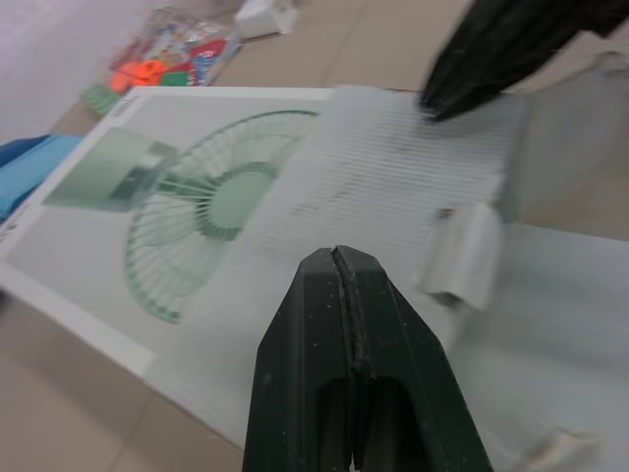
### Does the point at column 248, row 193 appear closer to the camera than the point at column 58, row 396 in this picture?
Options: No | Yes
Yes

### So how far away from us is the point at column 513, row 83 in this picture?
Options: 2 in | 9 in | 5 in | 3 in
5 in

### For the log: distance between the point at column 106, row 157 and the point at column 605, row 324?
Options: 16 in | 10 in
10 in

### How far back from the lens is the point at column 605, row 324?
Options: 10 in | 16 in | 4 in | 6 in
6 in

